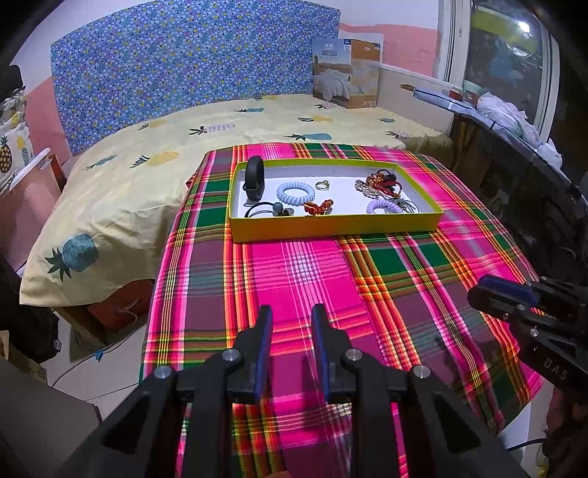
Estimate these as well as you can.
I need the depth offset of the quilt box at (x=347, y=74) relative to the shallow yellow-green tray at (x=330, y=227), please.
32.6in
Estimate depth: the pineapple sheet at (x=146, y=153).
25.4in
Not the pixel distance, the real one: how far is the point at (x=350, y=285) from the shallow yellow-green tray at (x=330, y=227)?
2.7in
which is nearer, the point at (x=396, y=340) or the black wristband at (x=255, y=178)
the point at (x=396, y=340)
